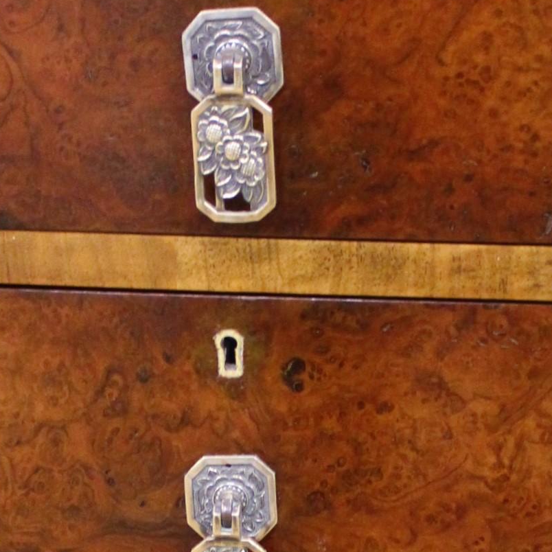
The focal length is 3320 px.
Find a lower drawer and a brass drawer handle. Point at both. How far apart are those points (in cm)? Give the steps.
Lower drawer: at (317, 397), depth ≈ 129.9 cm
Brass drawer handle: at (233, 110), depth ≈ 124.6 cm
Offset in the image plane ≈ 10.8 cm
Depth offset = 129.9 − 124.6 = 5.3 cm
Distance = √(offset in the image plane² + depth offset²) = √(10.8² + 5.3²) = 12.0 cm
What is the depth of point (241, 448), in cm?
130.9
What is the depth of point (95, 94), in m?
1.254
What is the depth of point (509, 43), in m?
1.239
